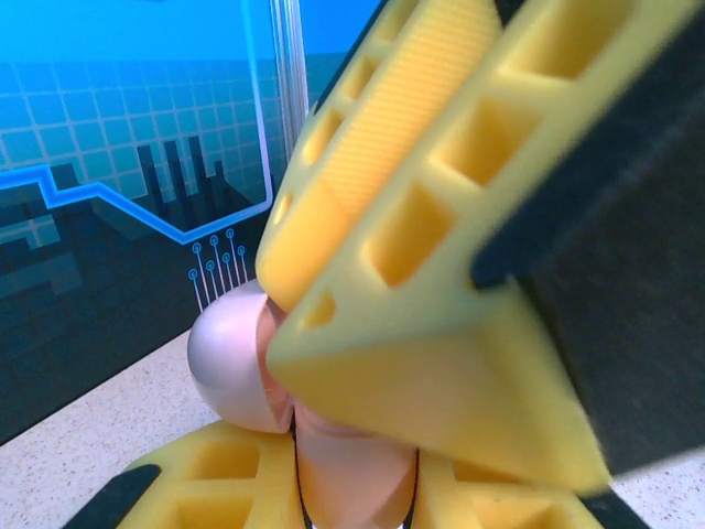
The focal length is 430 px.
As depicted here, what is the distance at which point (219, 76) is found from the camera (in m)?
0.68

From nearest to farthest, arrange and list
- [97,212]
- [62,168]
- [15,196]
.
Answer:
1. [15,196]
2. [62,168]
3. [97,212]

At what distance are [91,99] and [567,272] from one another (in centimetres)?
63.2

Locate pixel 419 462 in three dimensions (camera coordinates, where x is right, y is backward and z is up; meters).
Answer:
(0.011, -0.071, -0.033)

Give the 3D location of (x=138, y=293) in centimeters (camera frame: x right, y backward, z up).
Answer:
(-31.0, -61.7, -4.3)

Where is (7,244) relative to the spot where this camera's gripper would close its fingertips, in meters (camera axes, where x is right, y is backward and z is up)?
(-0.385, -0.378, 0.056)

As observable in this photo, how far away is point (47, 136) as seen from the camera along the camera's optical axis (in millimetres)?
488

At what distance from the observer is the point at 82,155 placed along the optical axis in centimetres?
52.4

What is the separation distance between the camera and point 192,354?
0.07 m

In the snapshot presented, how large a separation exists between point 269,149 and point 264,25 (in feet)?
0.68

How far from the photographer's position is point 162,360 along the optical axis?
62.8 centimetres

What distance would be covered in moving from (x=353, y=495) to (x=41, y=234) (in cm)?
57.1

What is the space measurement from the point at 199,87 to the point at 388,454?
2.290ft

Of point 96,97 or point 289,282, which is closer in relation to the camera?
point 289,282

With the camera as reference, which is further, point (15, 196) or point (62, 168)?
point (62, 168)

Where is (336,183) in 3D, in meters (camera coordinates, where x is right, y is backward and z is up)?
(-0.002, -0.065, 0.012)

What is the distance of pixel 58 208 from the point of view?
0.51 m

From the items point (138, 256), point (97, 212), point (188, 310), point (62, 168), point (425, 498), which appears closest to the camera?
point (425, 498)

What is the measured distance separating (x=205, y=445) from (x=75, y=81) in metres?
0.59

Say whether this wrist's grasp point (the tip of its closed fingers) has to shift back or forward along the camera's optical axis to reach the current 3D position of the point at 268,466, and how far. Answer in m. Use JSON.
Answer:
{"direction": "back", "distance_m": 0.026}

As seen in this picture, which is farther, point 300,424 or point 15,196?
point 15,196

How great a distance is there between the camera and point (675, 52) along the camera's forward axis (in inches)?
1.07

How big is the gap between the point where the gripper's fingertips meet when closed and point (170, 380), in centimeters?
56.6

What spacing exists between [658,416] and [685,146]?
0.03 meters

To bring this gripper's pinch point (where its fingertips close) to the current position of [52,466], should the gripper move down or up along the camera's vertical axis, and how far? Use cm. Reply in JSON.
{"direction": "down", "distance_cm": 18.5}

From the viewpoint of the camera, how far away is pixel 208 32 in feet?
2.12

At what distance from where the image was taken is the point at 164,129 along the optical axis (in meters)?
0.61
